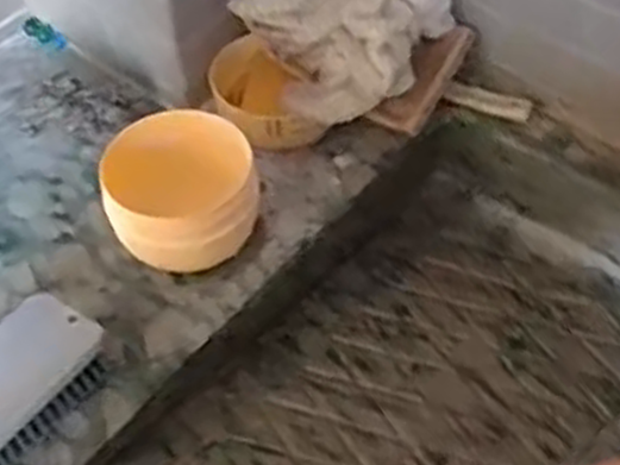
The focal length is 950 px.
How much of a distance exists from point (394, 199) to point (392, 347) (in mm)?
181

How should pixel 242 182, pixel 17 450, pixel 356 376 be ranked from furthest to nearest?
pixel 356 376 > pixel 242 182 > pixel 17 450

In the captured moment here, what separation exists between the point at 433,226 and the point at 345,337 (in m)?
0.178

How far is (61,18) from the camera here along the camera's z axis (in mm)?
853

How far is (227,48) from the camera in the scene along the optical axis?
79.2 centimetres

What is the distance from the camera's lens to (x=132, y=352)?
649 mm

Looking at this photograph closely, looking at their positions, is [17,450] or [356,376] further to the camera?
[356,376]

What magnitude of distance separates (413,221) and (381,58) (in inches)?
8.62

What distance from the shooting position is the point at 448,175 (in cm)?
87.7

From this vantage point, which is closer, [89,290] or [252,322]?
[89,290]

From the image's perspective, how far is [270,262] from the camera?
70.3 centimetres

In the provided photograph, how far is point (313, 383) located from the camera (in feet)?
2.383

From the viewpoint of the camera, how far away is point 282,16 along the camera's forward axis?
29.53 inches

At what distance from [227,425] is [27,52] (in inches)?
15.12

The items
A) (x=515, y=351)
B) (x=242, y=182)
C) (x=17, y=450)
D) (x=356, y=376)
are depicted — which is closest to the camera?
(x=17, y=450)

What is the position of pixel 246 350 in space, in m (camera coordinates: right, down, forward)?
(-0.048, 0.092, 0.751)

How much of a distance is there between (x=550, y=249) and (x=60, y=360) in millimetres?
469

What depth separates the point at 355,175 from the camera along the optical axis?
2.500ft

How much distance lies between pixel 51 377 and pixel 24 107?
0.276 m

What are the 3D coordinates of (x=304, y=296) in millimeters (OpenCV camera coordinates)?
(-4, 54, 800)

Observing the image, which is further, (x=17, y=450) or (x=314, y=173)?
(x=314, y=173)

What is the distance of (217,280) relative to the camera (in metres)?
0.695

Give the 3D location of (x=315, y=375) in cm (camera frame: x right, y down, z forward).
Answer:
(0.6, 11.0, 73.3)
